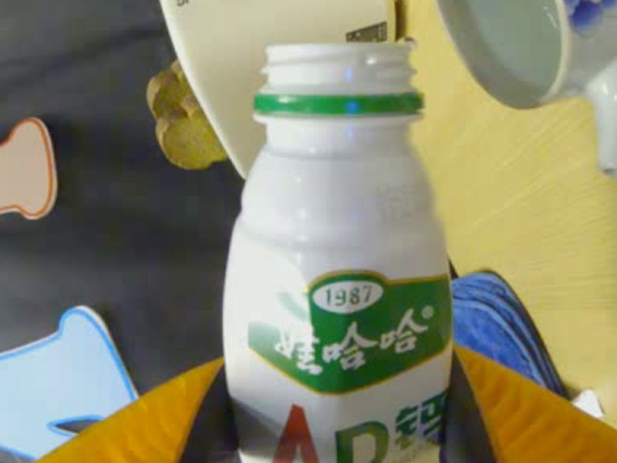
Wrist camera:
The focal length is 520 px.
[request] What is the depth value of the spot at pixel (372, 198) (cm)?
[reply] Approximately 10.6 cm
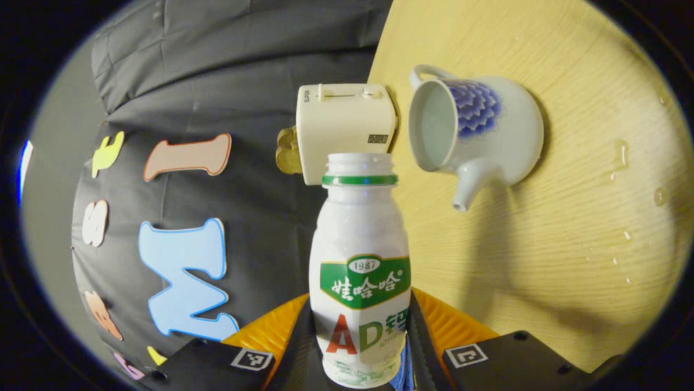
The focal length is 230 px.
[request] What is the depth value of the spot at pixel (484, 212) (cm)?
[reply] Approximately 19.9 cm
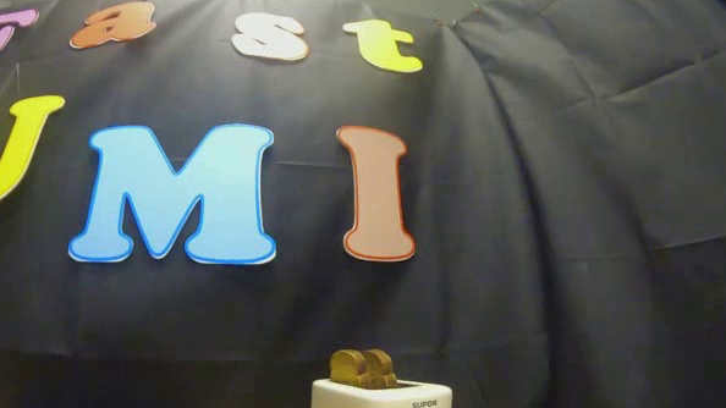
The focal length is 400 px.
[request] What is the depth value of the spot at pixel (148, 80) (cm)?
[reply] Approximately 74.4 cm
